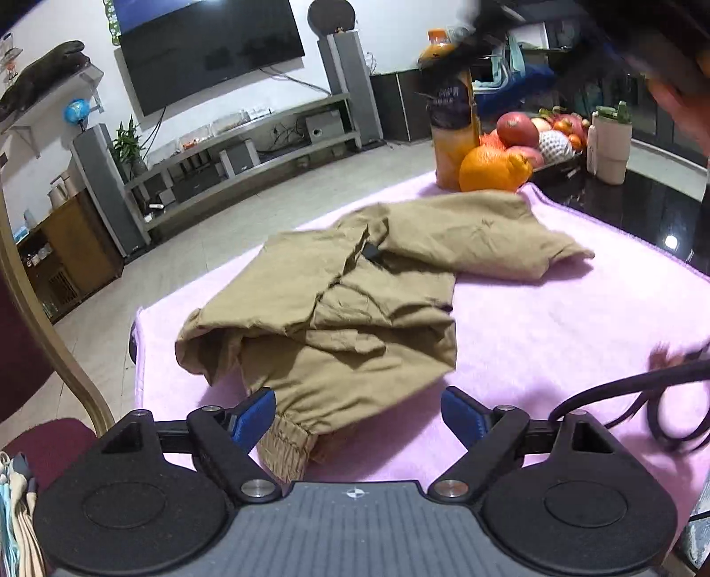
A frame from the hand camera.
Between the spot at (186,223) and the spot at (557,233), the more distant from the lens is the spot at (186,223).
As the crow flies, the spot at (203,125) to the spot at (192,229) is 0.75 m.
The range from the camera to the spot at (209,155) is 1.93 m.
